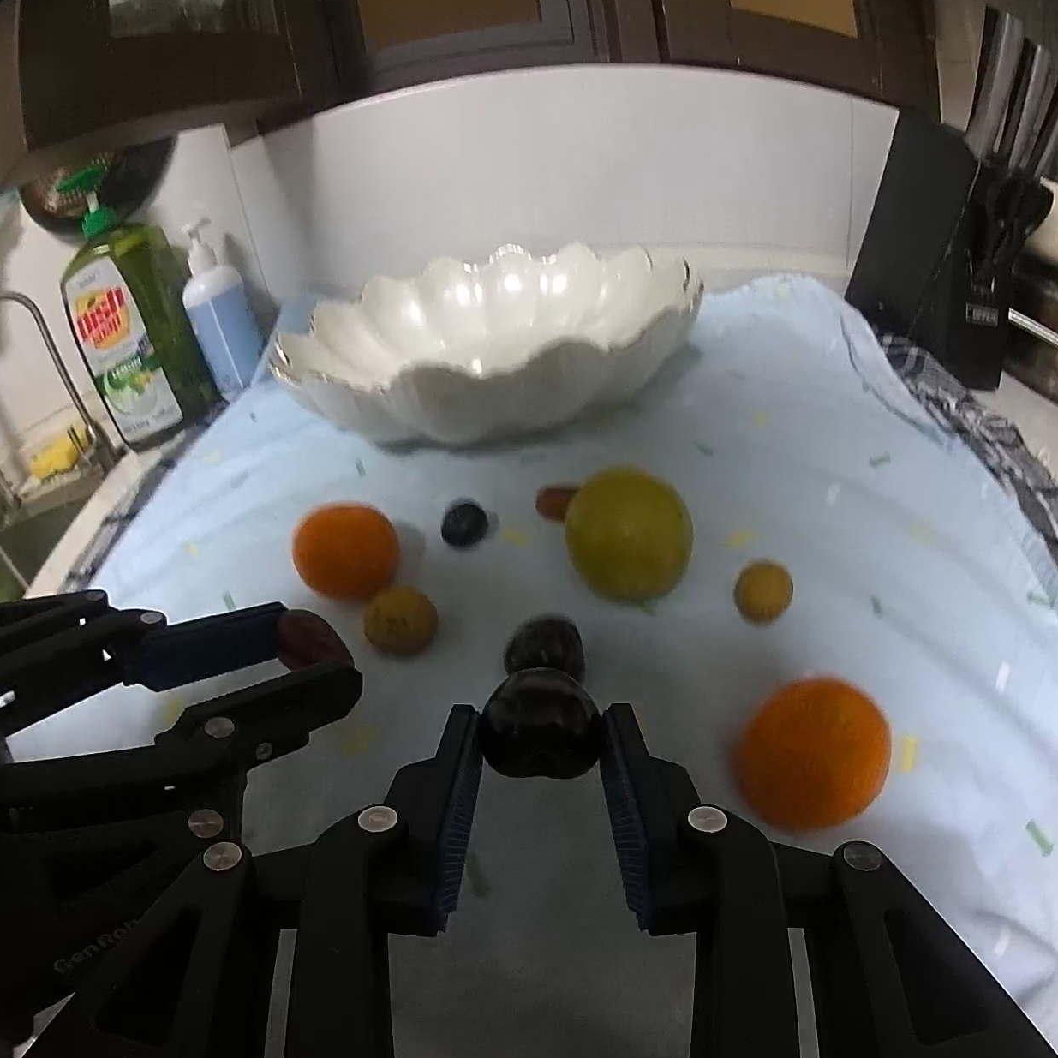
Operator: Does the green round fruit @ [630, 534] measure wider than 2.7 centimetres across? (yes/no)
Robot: yes
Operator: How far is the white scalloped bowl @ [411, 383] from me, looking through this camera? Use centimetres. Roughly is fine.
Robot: 22 centimetres
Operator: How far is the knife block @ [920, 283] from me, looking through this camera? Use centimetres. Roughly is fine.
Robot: 30 centimetres
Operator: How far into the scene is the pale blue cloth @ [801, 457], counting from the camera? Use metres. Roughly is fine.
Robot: 0.25 metres
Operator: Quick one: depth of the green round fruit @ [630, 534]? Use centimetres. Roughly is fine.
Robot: 18 centimetres
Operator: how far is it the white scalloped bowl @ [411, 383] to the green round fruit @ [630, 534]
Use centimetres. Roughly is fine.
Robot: 12 centimetres
